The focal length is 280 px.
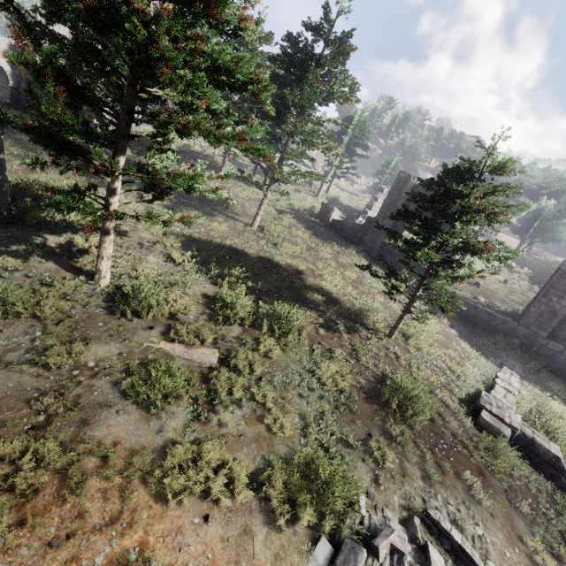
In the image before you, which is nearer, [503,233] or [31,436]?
[31,436]

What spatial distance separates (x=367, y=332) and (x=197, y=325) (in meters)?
7.12

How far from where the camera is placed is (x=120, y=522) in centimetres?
405

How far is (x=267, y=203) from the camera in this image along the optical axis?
23.6 metres

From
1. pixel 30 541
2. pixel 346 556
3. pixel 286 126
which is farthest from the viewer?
pixel 286 126

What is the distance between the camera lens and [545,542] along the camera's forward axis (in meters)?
6.69

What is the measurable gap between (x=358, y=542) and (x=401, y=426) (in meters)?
3.29

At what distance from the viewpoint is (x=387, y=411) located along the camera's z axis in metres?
8.26

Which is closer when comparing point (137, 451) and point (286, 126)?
point (137, 451)

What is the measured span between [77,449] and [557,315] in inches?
846

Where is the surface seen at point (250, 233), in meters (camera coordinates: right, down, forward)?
(-1.90, -2.94, 16.67)

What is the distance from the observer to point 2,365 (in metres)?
5.43

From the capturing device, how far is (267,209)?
854 inches

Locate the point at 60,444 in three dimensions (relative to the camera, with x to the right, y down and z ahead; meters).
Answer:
(-3.59, 2.60, 4.56)

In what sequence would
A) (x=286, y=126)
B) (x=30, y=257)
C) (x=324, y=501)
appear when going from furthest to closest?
(x=286, y=126) → (x=30, y=257) → (x=324, y=501)

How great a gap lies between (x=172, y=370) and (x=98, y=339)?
1853mm

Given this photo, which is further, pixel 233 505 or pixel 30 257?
pixel 30 257

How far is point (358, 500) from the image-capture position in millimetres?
5719

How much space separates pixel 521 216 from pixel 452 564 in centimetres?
4351

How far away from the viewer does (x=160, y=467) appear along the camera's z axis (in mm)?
4887

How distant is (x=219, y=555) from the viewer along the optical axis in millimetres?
4242

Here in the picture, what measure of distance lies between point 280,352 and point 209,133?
598 centimetres

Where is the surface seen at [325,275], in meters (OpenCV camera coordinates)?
(2.13, -0.38, 14.34)
